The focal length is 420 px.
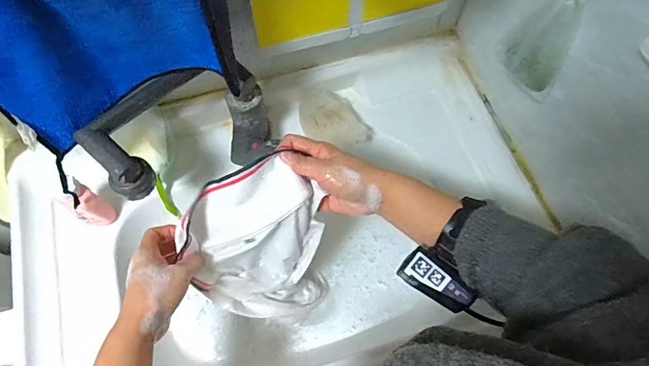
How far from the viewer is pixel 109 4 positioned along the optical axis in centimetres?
34.9

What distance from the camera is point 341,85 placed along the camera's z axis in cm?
68.3

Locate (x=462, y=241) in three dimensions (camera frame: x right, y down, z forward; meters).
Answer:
(0.127, 0.054, 0.390)

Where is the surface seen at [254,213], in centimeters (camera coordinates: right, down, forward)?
(-7.6, 3.3, 45.0)

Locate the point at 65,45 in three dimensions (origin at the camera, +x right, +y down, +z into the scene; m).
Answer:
(-0.227, -0.121, 0.360)

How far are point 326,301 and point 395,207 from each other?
26.1cm

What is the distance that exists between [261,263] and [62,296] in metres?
0.273

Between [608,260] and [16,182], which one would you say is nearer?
[608,260]

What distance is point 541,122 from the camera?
0.556 meters

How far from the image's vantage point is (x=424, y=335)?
0.349 m

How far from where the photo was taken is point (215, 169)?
0.629 meters

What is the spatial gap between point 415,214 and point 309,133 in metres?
0.276

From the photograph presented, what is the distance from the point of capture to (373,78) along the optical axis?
27.73 inches

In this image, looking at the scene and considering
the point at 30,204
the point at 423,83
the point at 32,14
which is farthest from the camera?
the point at 423,83

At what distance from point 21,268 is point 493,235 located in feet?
1.887

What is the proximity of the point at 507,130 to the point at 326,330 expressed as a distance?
0.403 meters

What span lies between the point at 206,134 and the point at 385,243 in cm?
33.3

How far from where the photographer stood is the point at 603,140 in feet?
1.558

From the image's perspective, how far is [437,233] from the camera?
0.412m

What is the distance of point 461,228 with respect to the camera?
396 mm

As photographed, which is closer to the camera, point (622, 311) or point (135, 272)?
point (622, 311)

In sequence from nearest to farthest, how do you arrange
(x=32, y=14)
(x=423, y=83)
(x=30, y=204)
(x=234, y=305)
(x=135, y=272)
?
(x=32, y=14) < (x=135, y=272) < (x=234, y=305) < (x=30, y=204) < (x=423, y=83)

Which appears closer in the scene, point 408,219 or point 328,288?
point 408,219
